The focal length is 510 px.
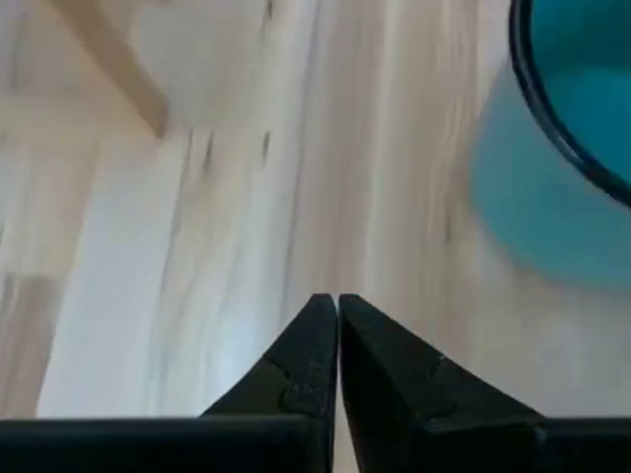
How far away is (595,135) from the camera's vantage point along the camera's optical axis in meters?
0.237

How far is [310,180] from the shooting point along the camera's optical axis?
0.240 m

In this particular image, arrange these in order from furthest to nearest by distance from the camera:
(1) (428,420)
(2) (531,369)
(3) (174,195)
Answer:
(3) (174,195), (2) (531,369), (1) (428,420)

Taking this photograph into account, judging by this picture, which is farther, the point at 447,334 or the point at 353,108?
the point at 353,108

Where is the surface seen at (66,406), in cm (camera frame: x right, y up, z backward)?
(-10.9, -7.5, -21.6)

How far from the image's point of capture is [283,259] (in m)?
0.230

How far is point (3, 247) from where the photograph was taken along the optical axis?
239 millimetres

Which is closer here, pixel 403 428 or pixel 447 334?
pixel 403 428

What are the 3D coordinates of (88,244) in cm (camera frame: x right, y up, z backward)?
(-10.9, -0.4, -23.7)

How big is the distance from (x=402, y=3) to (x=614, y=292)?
17.2 cm

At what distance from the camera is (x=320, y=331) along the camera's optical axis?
85 mm

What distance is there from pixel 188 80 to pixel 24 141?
9.2 cm

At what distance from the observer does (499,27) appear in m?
0.256

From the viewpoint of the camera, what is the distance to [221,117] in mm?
252

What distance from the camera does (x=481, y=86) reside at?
248mm

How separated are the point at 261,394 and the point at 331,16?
0.797ft

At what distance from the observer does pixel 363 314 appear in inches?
3.71

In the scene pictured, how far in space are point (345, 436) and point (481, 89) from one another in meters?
0.172

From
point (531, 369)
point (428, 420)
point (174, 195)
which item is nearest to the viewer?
point (428, 420)

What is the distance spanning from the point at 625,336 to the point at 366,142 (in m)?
0.137

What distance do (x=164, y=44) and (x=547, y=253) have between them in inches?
8.45

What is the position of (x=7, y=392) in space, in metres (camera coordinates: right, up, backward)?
(-0.138, -0.070, -0.219)

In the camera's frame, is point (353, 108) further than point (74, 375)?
Yes
